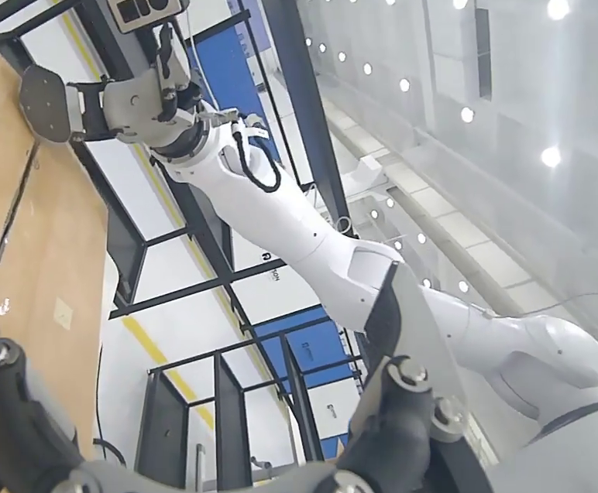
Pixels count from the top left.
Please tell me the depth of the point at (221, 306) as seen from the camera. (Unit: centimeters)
~345.1 centimeters
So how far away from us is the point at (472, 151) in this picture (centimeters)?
~543.5 centimeters
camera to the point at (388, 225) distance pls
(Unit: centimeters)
~592.7 centimeters
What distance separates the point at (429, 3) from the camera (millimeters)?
~4687 millimeters
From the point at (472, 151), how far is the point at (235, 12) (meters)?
~3.922 meters
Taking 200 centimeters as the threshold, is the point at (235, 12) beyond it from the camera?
yes
